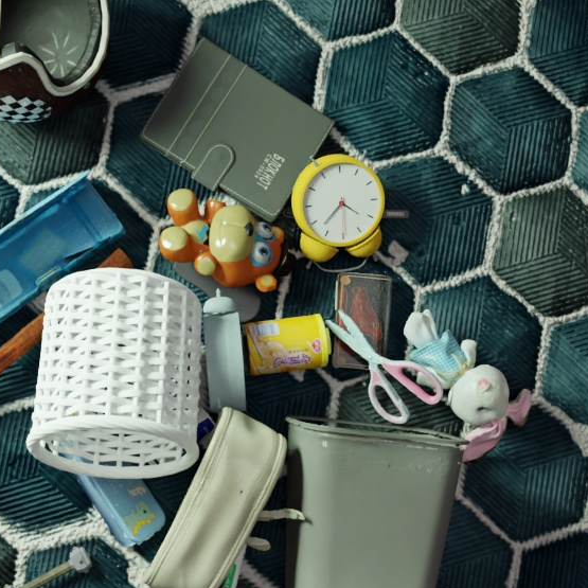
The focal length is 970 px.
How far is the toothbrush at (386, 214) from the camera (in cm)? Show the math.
Edges: (288, 214), (410, 214)
Actual size across the line of sight: about 15.8 cm
Apparent size = 410 - 288 = 122 px
Depth = focal length * actual size / apparent size = 970 * 15.8 / 122 = 125.6 cm
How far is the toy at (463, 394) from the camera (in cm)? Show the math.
Edges: (415, 311), (492, 449)
Actual size across the line of sight: about 19.7 cm
Apparent size = sqrt((492 - 415)^2 + (449 - 311)^2) = 158 px
Depth = focal length * actual size / apparent size = 970 * 19.7 / 158 = 120.9 cm
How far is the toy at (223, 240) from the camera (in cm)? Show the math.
Edges: (163, 228), (284, 262)
Actual size across the line of sight: about 15.6 cm
Apparent size = sqrt((284 - 163)^2 + (262 - 228)^2) = 126 px
Depth = focal length * actual size / apparent size = 970 * 15.6 / 126 = 120.1 cm
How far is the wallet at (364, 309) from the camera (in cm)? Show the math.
Edges: (365, 273), (359, 369)
Actual size across the line of sight: about 12.4 cm
Apparent size = sqrt((365 - 359)^2 + (369 - 273)^2) = 96 px
Depth = focal length * actual size / apparent size = 970 * 12.4 / 96 = 125.3 cm
